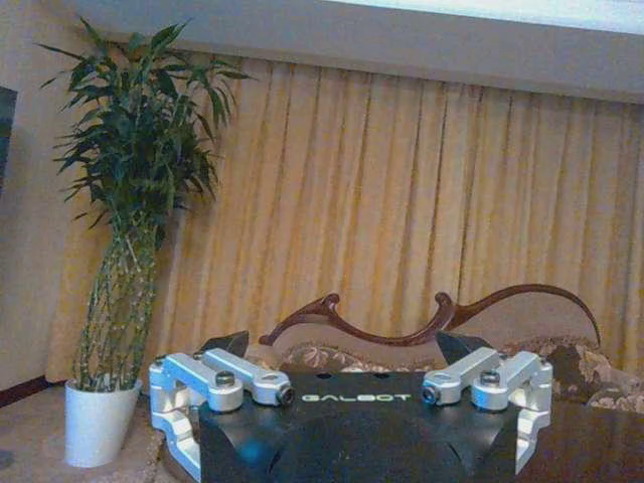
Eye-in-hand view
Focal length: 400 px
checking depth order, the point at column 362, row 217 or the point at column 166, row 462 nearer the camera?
The point at column 166, row 462.
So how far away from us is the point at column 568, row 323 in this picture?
About 194 cm.
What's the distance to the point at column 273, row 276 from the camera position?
About 259 cm.
